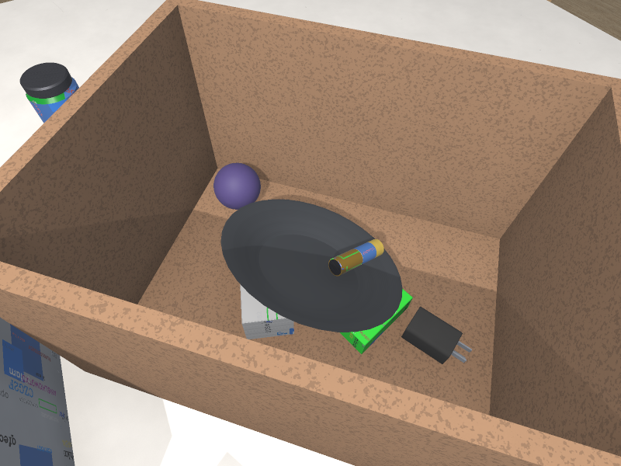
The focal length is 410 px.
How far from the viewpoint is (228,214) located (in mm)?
514

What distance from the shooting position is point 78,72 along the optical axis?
26.42 inches

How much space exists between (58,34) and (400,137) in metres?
0.672

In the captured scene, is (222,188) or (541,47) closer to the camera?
(222,188)

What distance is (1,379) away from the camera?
302 millimetres

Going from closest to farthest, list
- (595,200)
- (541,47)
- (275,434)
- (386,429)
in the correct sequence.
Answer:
1. (386,429)
2. (595,200)
3. (275,434)
4. (541,47)

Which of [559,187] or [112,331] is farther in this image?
[559,187]

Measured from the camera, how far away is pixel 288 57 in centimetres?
38.5

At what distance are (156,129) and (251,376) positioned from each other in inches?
11.09

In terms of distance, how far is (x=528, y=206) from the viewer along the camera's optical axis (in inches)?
17.07

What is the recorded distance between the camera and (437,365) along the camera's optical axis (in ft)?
1.358

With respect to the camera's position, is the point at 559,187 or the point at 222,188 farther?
the point at 222,188

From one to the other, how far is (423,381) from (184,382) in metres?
0.237

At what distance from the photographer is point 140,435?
37.6 centimetres

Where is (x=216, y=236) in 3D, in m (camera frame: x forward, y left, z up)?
(0.495, 0.113, -0.004)

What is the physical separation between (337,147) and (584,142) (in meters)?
0.230

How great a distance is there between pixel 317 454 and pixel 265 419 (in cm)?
9.8

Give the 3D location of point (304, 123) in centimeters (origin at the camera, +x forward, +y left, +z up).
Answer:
(44.5, 0.6, 11.9)

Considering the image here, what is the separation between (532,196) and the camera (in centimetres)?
43.0

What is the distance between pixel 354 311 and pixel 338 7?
0.665 meters

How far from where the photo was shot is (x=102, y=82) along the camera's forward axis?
1.024ft

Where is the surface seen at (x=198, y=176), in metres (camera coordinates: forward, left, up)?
(0.507, 0.138, 0.069)

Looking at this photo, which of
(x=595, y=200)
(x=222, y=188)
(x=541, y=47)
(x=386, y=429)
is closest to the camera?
(x=386, y=429)
